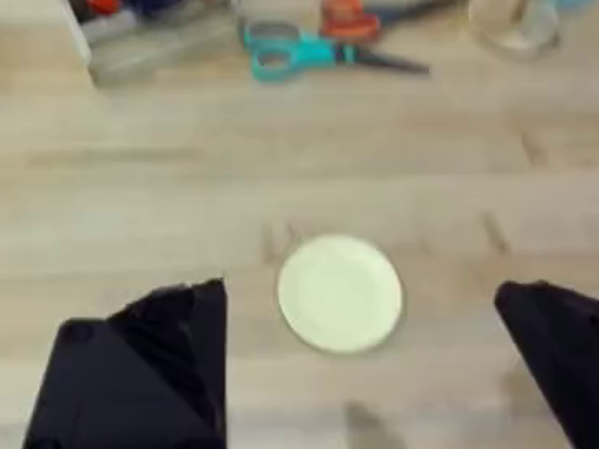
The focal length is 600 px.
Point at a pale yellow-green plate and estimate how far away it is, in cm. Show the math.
Location: (339, 288)
Opposite edges: (278, 293), (401, 293)
Size in pixels = 401 - 278 = 123 px
Physical size: about 11.6 cm
Depth = focal length * physical size / size in pixels = 600 * 11.6 / 123 = 56.6 cm
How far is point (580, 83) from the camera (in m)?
0.663
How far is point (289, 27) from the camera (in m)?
0.684
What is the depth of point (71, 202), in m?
0.606
